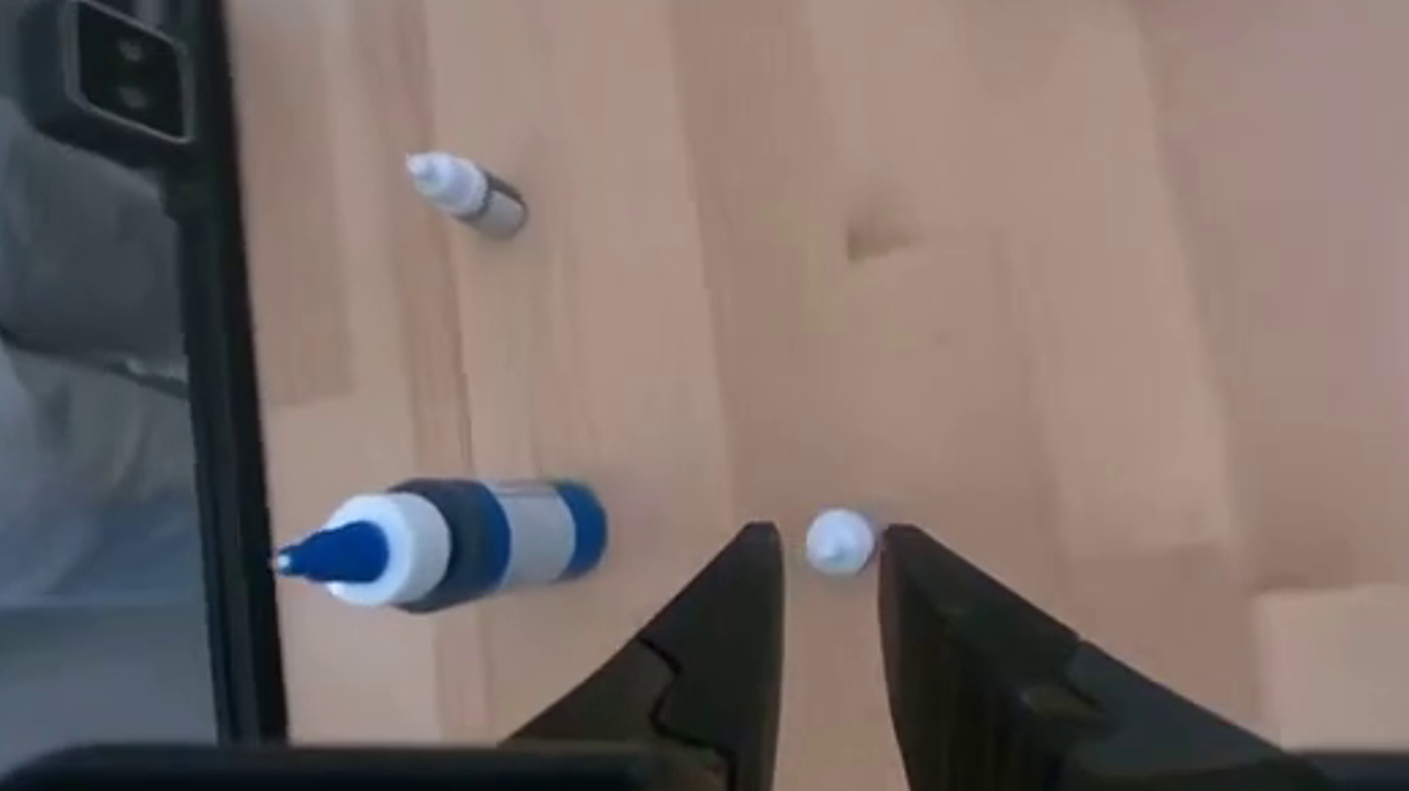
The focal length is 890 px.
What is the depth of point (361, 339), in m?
0.329
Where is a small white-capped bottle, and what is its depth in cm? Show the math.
Pixel: (835, 541)
Opposite edges: (808, 541), (876, 541)
Apparent span = 876 - 808 = 68 px
Actual span ~ 1.9 cm
Depth = focal length * actual span / apparent span = 890 * 1.9 / 68 = 24.9 cm
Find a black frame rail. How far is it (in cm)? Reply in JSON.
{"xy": [219, 350], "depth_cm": 34.2}
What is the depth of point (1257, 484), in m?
0.233
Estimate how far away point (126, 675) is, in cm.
106.9
